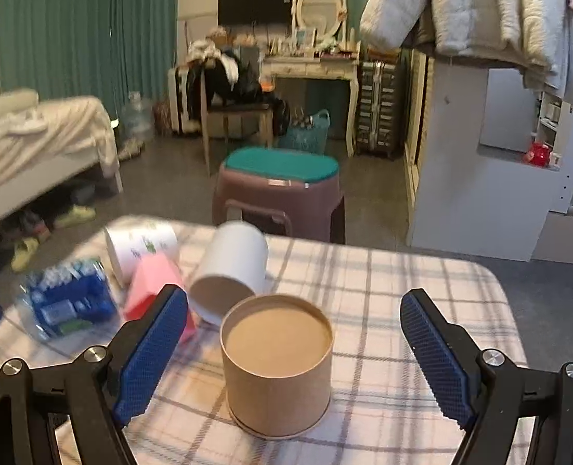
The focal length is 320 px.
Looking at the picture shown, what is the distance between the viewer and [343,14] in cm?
208.0

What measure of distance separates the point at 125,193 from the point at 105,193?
0.504 ft

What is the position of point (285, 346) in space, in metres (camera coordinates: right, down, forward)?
(-0.001, 0.074, 0.198)

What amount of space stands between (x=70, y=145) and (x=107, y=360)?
5.591ft

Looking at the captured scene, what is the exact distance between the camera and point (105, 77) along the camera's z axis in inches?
115.58

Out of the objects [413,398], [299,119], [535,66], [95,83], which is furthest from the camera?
[95,83]

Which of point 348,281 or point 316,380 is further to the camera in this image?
point 348,281

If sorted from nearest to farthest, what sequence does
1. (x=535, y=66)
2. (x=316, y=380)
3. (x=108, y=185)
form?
1. (x=316, y=380)
2. (x=535, y=66)
3. (x=108, y=185)

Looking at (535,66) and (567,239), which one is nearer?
(535,66)

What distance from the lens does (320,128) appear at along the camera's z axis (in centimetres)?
193.1

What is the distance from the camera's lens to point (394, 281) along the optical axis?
36.7 centimetres

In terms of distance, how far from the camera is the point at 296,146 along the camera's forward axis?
6.223 feet

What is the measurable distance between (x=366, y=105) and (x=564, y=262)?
1.66 meters

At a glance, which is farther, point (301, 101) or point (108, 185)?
point (301, 101)

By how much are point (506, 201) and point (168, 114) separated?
2796 mm

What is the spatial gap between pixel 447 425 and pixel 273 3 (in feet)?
9.58

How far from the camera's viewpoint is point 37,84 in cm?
209.5

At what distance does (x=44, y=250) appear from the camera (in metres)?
1.24

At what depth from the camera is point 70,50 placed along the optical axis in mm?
2344

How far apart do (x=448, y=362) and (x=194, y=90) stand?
197.0cm

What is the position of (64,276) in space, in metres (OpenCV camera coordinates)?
(-0.226, 0.050, 0.268)

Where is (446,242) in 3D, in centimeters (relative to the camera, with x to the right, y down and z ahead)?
(68.1, 5.3, 125.1)

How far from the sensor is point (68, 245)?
1.29 m
